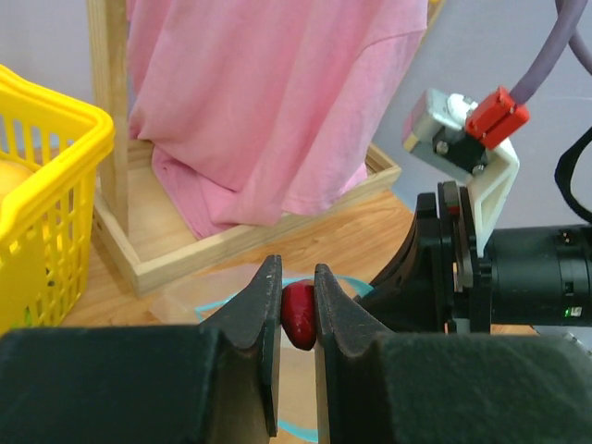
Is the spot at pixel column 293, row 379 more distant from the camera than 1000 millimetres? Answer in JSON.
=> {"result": false}
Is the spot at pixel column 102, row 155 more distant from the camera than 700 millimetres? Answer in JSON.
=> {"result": false}
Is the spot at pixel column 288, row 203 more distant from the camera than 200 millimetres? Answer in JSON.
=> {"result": true}
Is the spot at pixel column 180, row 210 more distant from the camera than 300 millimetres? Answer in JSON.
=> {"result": true}
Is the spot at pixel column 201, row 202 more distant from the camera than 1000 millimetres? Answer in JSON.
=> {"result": false}
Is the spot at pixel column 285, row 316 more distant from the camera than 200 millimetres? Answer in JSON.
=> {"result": false}
